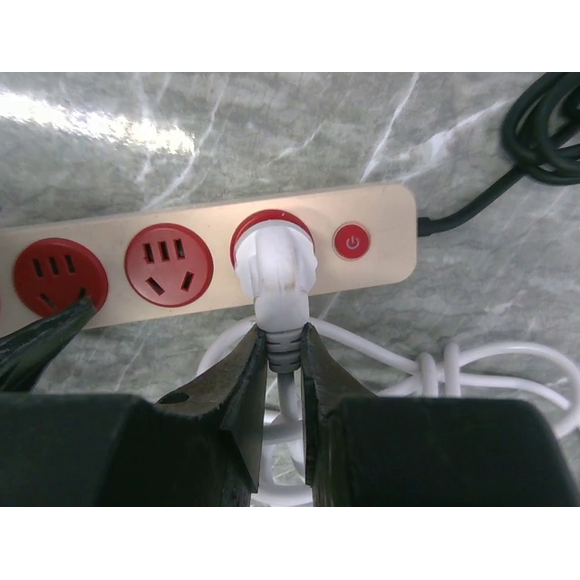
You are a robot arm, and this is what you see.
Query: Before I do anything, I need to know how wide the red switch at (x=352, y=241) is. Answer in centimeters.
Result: 1.6 centimetres
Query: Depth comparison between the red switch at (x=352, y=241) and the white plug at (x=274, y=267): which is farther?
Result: The red switch
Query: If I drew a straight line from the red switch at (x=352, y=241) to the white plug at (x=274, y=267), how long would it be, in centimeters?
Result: 4.6 centimetres
